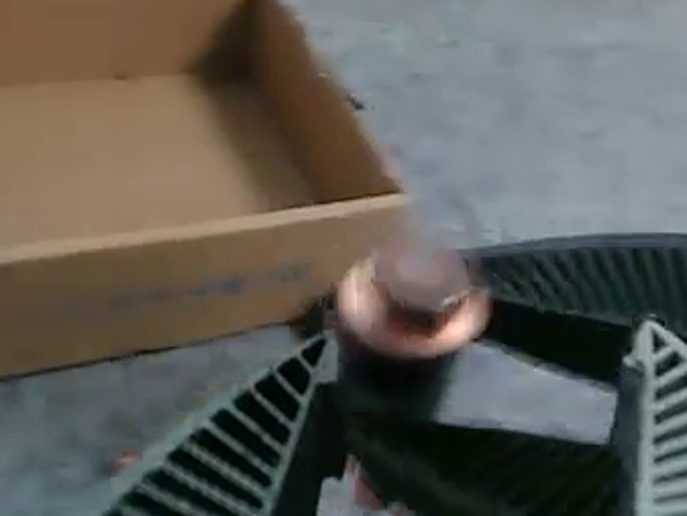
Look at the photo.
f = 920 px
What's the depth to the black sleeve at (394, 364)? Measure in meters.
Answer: 0.138 meters
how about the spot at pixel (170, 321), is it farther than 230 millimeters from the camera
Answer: Yes
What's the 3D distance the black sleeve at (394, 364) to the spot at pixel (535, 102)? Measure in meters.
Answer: 0.348 meters
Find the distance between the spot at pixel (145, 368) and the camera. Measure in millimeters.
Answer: 303 millimeters
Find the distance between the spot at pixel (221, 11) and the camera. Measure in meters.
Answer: 0.394 meters
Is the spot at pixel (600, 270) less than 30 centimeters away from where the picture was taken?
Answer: Yes
